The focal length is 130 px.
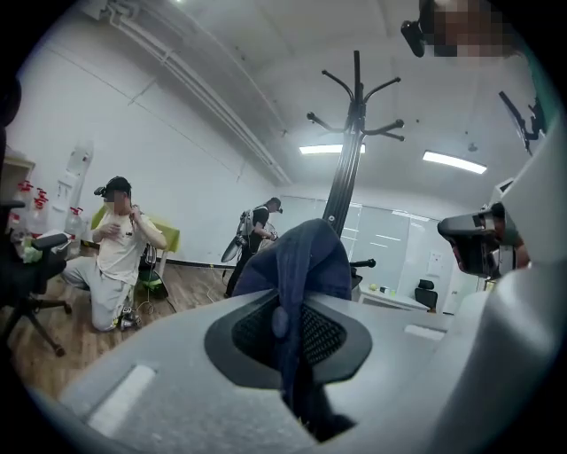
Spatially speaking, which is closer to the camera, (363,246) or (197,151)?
(197,151)

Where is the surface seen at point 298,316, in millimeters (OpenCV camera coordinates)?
(11, 67, 86)

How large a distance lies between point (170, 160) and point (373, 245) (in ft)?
13.666

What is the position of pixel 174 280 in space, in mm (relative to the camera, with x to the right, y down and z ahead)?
(-1580, 816, 1533)

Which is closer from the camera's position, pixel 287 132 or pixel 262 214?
pixel 262 214

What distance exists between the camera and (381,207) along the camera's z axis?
2.658m

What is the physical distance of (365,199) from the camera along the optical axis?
9.492 ft

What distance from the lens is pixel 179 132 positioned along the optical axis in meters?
1.661

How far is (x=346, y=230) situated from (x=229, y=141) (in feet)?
10.773

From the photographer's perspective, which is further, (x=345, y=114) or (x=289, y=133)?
(x=289, y=133)

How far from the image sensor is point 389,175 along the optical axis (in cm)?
274.8

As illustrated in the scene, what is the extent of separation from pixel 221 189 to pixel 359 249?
3.228 m

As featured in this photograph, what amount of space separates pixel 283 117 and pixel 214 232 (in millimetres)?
3189

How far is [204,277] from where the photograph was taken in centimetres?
208.9

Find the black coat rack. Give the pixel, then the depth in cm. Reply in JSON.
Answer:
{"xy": [353, 133], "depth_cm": 28.2}

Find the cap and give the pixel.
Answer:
(302, 261)

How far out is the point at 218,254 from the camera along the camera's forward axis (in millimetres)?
2852

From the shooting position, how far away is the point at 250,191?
10.938 feet

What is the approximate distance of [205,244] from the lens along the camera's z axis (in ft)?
8.328
